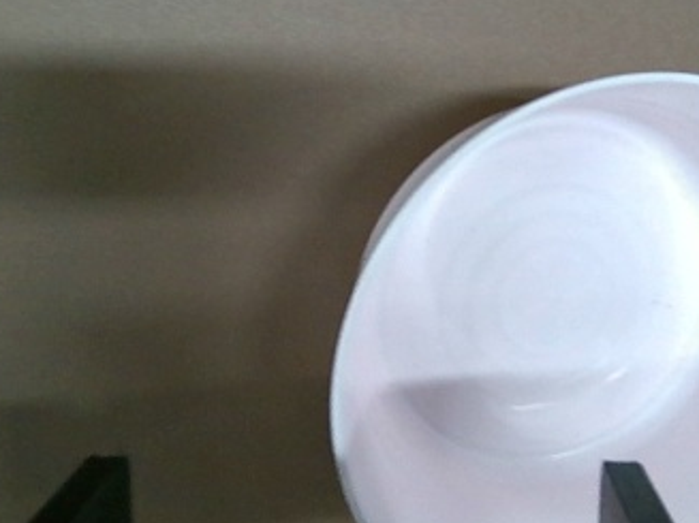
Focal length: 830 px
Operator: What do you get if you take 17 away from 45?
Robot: Taking 17 away from 45 leaves 28.
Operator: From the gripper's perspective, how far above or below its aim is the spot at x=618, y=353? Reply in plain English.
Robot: Shift 1.0 centimeters up to line up.
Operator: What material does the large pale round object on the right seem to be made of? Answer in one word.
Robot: Plastic
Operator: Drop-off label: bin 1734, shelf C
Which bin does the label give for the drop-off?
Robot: Bin 1734
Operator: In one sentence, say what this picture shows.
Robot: A white bowl sits on a plain brownish surface, partly cut off at the right, with dark gripper tips showing at the bottom edge.
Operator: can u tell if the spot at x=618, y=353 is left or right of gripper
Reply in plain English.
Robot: Hmm, right.
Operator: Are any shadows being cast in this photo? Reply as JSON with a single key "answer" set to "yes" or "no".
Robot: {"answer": "yes"}
